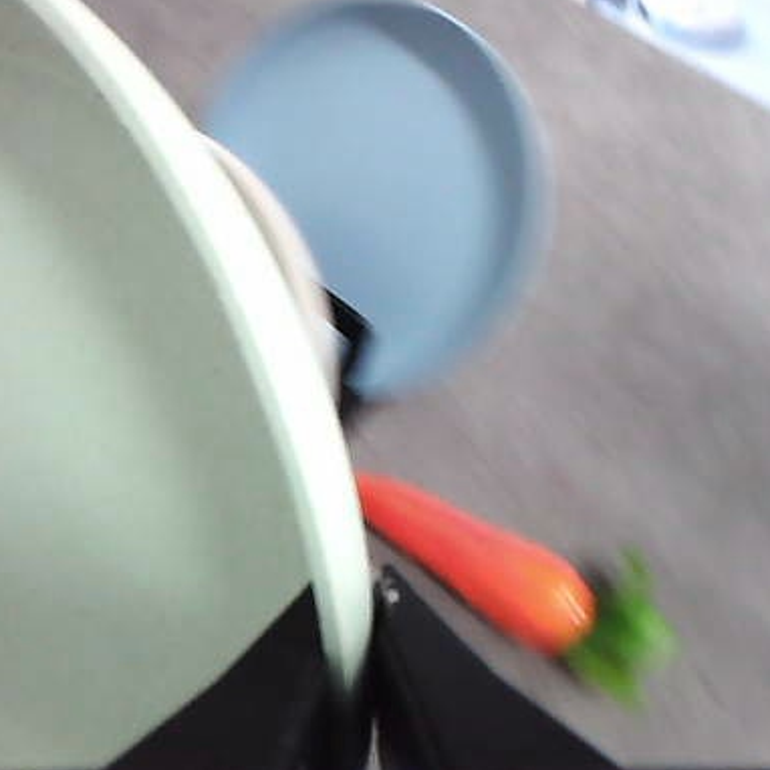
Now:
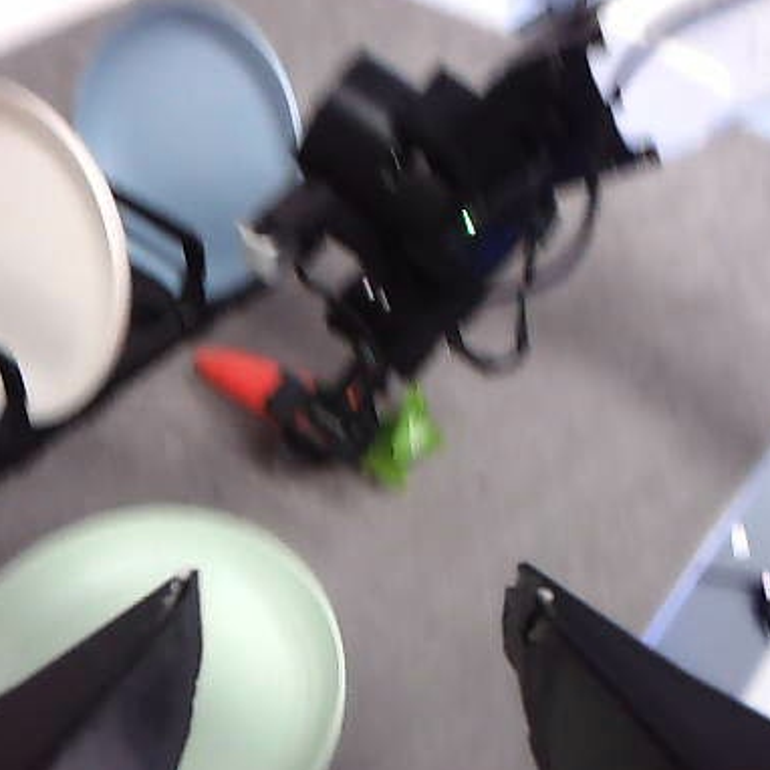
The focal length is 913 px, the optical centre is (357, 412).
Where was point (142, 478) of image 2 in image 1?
hidden
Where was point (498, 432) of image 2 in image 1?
[722, 623]
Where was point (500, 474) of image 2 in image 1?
[734, 690]
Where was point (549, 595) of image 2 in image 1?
on the gripper
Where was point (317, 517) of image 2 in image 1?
hidden
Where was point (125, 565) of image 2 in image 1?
out of view
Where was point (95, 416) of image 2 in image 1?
hidden
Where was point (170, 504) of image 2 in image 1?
hidden
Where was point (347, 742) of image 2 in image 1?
out of view
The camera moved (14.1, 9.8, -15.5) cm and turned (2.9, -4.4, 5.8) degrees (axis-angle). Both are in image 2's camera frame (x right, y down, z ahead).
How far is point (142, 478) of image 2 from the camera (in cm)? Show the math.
In image 1: hidden, so can't triangulate
Depth by eye ≈ 57.3 cm
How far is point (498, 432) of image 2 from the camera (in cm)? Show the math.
In image 1: (722, 623)
Lens distortion: small
Without the rotation = (722, 623) rotated by (-2.9, 4.4, -5.8) degrees = (834, 637)
Disparity in x = 834 - 498 = 336 px
Pixels from centre = 834 - 357 = 477 px
Depth = (focal length · move right - pixels from centre · move ahead) / disparity = (913 · 14.1 - 477 · (-15.5)) / 336 = (12873.3 - (-7393.5)) / 336 = 20266.8 / 336 = 60.3 cm
